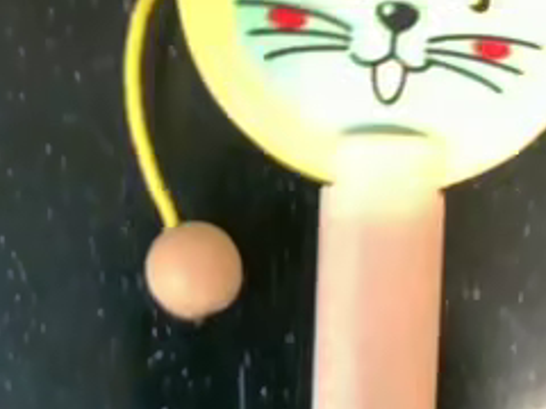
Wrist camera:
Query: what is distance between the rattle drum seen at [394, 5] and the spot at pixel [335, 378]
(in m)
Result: 0.04 m.
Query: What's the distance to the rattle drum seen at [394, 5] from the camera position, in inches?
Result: 3 in.
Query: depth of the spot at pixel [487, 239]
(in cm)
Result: 10 cm.
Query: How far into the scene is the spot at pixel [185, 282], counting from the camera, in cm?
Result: 9 cm.
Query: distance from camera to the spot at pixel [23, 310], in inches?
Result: 4 in.
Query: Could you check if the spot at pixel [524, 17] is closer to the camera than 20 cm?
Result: Yes.
